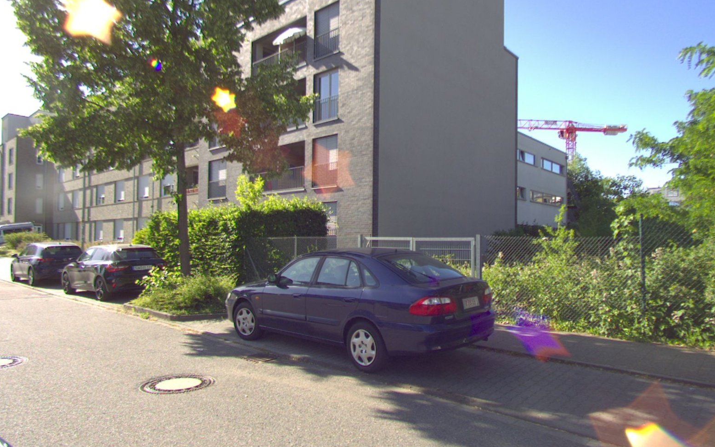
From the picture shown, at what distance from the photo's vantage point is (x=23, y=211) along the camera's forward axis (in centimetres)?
5421

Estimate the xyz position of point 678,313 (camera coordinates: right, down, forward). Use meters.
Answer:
(4.68, 1.27, 6.51)

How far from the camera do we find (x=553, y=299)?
8.09 m

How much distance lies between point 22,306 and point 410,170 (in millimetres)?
14637

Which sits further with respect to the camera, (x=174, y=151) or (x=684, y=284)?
(x=174, y=151)

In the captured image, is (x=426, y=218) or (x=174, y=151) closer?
(x=174, y=151)

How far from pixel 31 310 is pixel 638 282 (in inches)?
475

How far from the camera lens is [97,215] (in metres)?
41.2

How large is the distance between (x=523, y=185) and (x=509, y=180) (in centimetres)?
882

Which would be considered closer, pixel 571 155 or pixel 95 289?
pixel 95 289

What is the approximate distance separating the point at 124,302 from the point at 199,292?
3.31 meters

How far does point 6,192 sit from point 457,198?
2266 inches

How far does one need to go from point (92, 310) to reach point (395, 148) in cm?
1310

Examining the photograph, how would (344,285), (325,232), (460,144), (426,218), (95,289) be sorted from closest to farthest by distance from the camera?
(344,285)
(95,289)
(325,232)
(426,218)
(460,144)

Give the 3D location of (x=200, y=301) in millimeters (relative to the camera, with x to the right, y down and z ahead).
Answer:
(-3284, 1593, 9742)

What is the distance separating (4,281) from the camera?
60.4 ft

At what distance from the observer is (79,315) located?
31.8 ft

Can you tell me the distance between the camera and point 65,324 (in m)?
8.65

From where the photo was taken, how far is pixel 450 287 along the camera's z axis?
503 cm

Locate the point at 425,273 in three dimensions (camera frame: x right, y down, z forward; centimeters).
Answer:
(83, 58, 546)

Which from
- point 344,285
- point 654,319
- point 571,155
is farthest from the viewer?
point 571,155

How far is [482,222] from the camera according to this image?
25.5 meters

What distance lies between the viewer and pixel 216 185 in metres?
26.9
